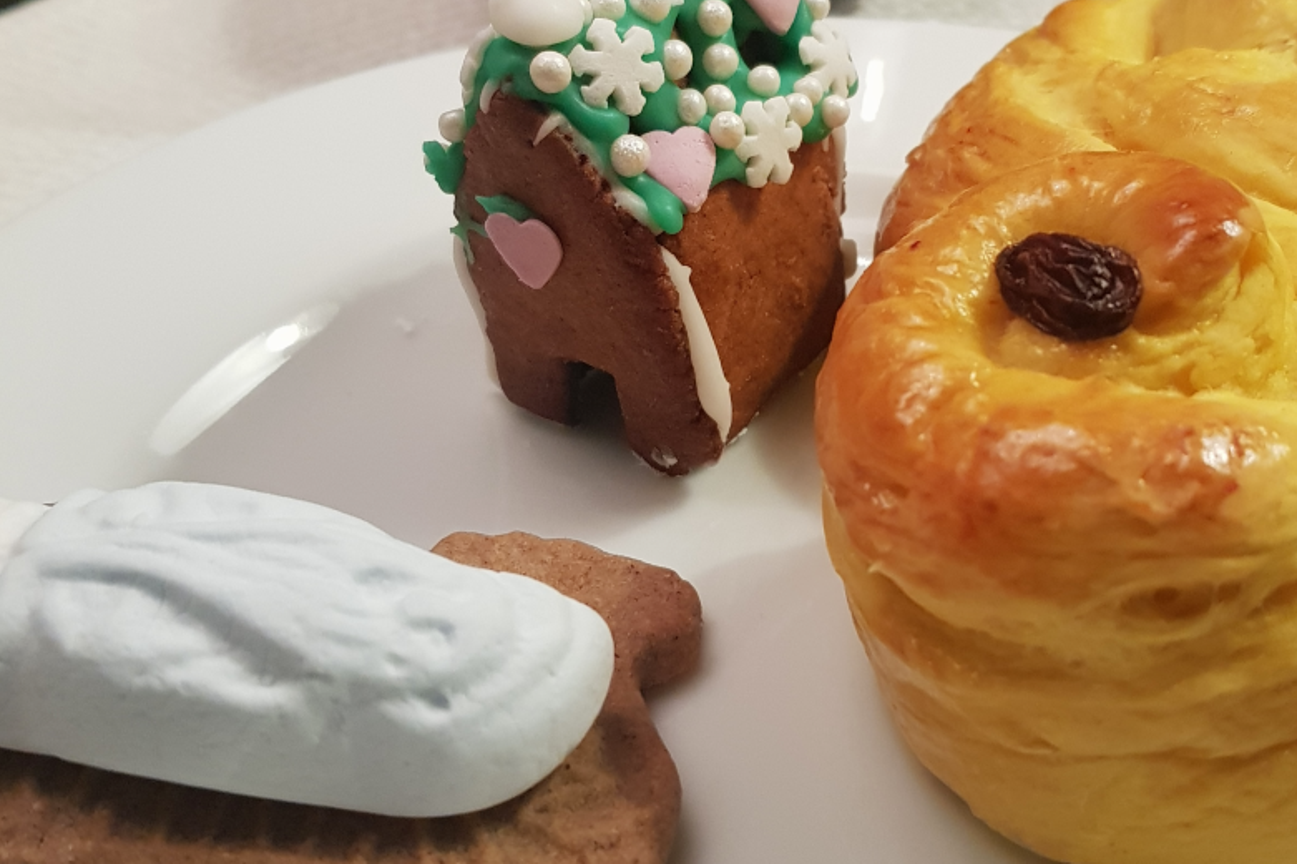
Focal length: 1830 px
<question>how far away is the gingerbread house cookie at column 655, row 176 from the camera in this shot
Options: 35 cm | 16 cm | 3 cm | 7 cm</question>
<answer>16 cm</answer>
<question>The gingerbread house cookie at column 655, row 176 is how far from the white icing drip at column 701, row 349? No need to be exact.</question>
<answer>2 cm</answer>
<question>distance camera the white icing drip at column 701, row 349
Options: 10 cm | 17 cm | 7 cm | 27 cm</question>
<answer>17 cm</answer>
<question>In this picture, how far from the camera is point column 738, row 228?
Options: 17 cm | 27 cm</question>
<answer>17 cm</answer>
